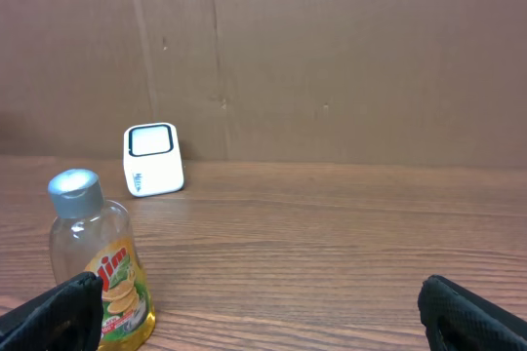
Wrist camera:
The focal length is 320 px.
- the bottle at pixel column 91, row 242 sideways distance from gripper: 129 millimetres left
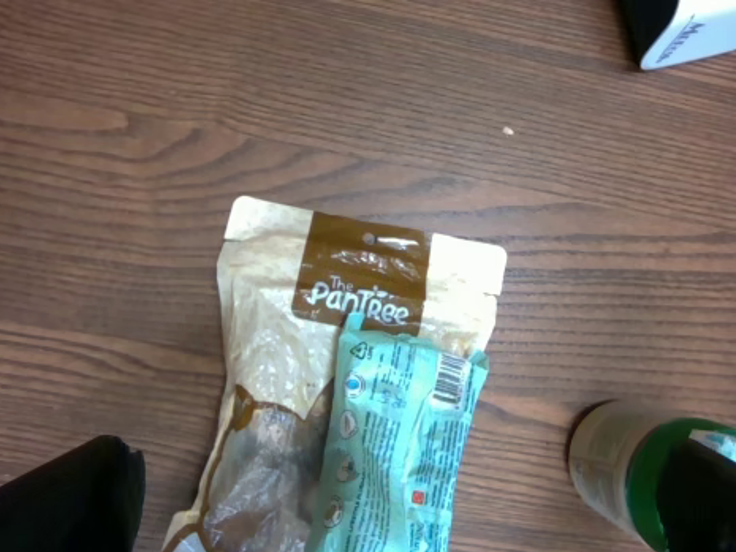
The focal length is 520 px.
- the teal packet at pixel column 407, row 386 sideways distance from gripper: 12 millimetres right
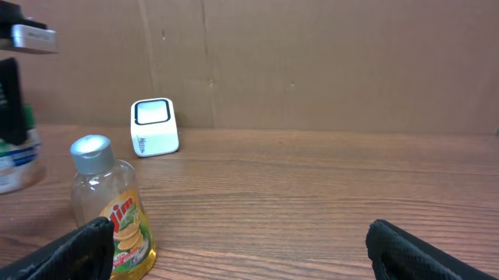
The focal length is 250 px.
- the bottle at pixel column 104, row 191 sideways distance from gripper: 129 millimetres left
